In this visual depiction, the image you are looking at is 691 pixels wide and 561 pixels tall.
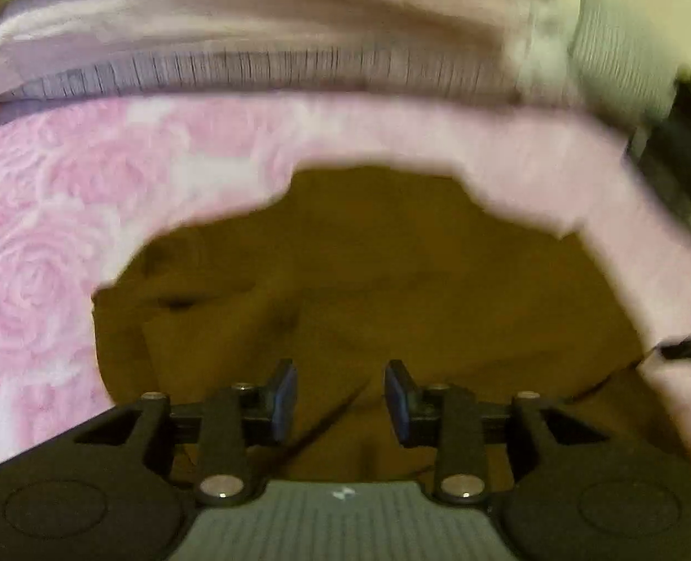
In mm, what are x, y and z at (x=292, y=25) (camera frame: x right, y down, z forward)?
(-61, -290, 402)

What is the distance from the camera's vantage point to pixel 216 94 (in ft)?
1.384

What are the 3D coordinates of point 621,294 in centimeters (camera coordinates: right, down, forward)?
(28.2, 1.7, 35.2)

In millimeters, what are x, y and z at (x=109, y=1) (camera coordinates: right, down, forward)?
(-248, -290, 303)

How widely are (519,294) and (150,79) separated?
0.434m

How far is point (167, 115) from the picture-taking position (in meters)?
0.377

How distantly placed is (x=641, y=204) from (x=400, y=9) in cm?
48.9

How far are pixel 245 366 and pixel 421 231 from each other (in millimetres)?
196

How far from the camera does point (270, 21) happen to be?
1.285 ft

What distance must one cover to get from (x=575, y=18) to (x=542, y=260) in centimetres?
78.1

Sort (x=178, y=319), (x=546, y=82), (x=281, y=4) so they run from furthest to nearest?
(x=546, y=82) > (x=281, y=4) > (x=178, y=319)

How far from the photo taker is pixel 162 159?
33.3 centimetres

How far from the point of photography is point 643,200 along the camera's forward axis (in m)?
0.562

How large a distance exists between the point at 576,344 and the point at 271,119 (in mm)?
365

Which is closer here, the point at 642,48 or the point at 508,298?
the point at 508,298

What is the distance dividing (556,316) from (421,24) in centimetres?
39.1

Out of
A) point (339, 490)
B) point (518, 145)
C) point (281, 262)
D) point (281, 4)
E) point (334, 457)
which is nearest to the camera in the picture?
point (339, 490)

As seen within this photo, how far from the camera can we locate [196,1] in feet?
1.136

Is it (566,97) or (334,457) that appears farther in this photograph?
(566,97)

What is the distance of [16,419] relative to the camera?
0.165m

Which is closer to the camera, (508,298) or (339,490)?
(339,490)

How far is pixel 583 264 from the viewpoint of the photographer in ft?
1.163

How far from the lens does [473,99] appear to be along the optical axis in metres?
0.573
